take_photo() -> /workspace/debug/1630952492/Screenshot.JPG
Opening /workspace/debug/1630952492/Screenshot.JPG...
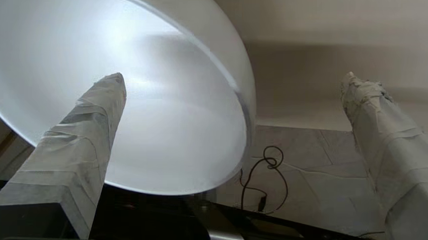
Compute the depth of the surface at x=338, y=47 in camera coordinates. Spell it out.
One hundred forty-nine millimetres
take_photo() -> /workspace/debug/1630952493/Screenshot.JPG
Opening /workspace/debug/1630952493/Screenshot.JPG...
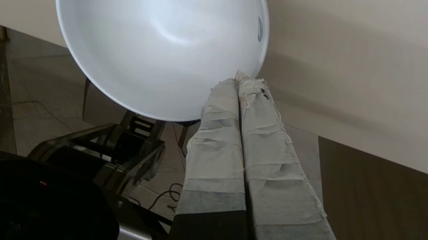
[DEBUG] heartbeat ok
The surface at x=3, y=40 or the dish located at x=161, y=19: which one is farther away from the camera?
The surface at x=3, y=40
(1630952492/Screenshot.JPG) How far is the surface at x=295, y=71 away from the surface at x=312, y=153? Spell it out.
One thousand six hundred twenty-four millimetres
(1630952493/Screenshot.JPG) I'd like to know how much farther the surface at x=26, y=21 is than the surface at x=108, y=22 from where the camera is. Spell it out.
Fifty-five millimetres
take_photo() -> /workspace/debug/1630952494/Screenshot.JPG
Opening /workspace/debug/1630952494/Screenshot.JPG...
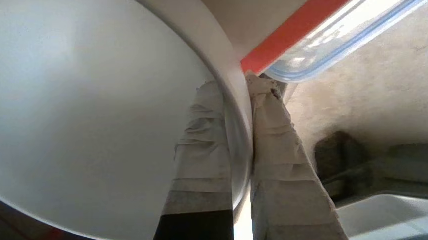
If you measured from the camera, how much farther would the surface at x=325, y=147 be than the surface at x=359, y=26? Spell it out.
Three hundred fifty-two millimetres
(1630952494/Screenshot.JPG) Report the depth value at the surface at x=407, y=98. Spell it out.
Five hundred ninety-seven millimetres
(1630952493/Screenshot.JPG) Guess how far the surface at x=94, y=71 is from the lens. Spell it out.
One hundred eighty-eight millimetres
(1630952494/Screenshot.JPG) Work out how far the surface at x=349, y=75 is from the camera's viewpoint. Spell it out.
Six hundred seventeen millimetres
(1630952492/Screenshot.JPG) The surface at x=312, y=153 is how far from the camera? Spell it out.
One thousand seven hundred three millimetres
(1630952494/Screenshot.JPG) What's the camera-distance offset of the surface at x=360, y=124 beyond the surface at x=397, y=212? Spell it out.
Two hundred seventeen millimetres
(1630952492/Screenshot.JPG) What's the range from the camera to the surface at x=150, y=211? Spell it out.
Four hundred ninety-one millimetres
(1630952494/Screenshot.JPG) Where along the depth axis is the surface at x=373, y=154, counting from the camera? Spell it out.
Six hundred eighty millimetres
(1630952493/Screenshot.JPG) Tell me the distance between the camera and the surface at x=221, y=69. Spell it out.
One hundred ninety-seven millimetres
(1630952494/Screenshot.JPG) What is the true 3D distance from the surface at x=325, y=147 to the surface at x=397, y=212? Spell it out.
Two hundred sixteen millimetres
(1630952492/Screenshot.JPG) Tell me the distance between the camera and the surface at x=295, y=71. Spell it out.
One hundred sixty-five millimetres
